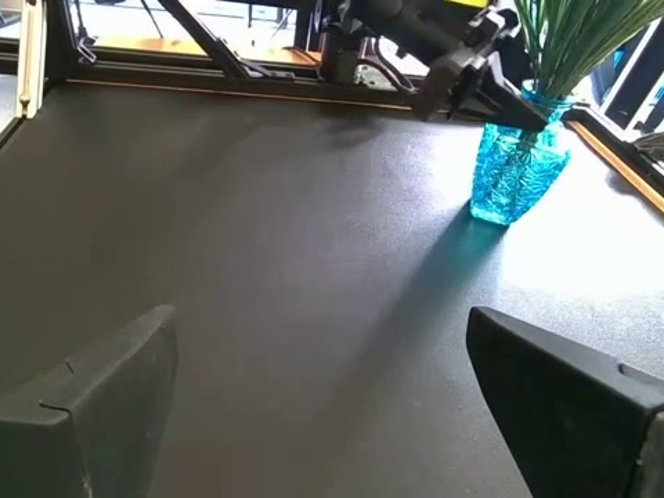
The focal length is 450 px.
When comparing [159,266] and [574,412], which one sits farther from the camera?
[159,266]

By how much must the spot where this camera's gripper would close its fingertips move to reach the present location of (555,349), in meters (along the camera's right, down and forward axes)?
(0.039, -0.001, -0.024)

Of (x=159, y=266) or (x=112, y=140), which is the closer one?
(x=159, y=266)

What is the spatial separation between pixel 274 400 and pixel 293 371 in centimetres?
2.5

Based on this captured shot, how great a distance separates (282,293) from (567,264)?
0.885ft

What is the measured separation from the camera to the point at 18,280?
307 millimetres

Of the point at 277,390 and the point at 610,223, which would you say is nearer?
the point at 277,390

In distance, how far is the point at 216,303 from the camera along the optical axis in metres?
0.324

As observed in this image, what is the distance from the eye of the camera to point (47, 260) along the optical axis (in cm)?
32.6

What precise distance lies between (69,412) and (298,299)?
28.4 centimetres

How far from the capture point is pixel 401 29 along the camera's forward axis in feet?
1.283

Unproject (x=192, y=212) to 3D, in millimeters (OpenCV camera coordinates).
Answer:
(-125, -33, 396)

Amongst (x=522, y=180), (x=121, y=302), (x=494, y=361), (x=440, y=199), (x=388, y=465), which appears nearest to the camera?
(x=494, y=361)

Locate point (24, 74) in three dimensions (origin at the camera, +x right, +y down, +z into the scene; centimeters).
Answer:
(-34.2, -19.5, 47.3)

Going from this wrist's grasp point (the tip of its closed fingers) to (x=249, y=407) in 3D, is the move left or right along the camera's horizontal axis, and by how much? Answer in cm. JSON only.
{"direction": "left", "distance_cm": 5.3}

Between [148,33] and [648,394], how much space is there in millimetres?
761

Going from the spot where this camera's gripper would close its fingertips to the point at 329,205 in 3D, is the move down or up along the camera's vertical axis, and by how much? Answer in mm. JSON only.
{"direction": "up", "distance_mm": 61}

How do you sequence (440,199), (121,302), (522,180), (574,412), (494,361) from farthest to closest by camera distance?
(440,199) > (522,180) > (121,302) > (494,361) > (574,412)

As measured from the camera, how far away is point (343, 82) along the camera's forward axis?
61.4 cm

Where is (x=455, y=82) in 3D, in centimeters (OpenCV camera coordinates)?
(8.9, -12.1, 33.4)

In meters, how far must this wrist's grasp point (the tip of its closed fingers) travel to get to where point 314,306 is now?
0.231

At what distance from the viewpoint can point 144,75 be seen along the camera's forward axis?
0.561 meters

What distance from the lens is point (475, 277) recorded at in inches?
15.52

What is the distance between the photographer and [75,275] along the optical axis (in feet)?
1.049

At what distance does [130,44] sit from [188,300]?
47.6cm

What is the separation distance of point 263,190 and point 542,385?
379 millimetres

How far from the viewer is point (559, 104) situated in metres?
0.387
